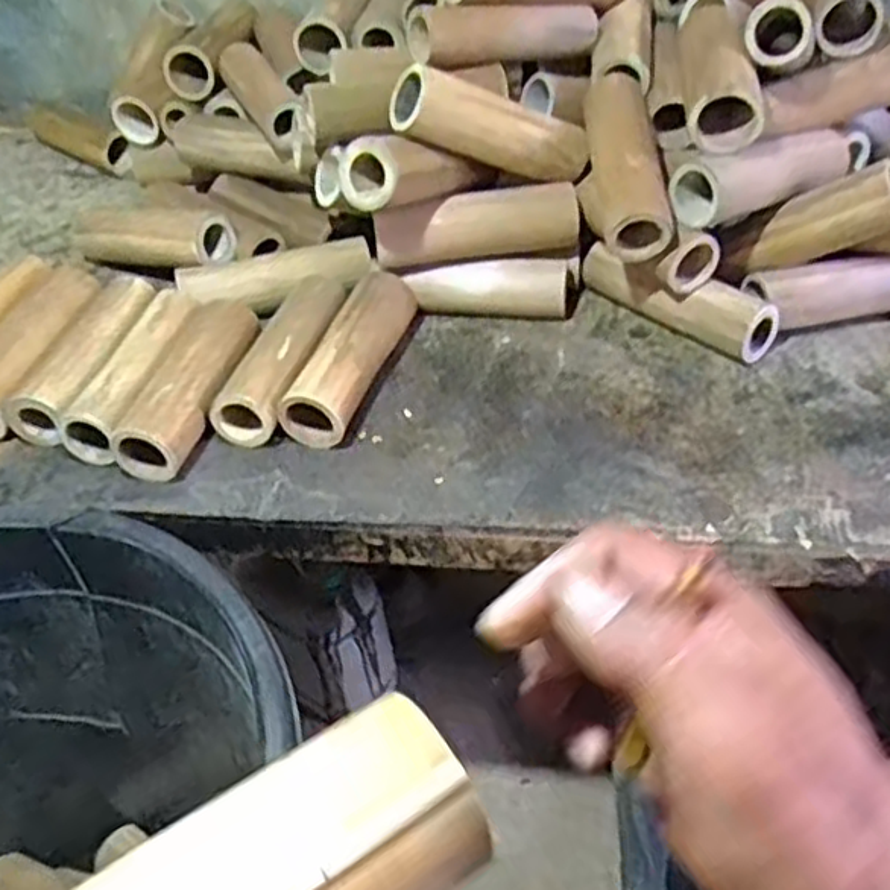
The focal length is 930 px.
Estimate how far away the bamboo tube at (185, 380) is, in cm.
76.5
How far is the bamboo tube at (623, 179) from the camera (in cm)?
78.5
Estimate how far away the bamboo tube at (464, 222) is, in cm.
83.1
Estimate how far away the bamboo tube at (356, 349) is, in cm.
78.3
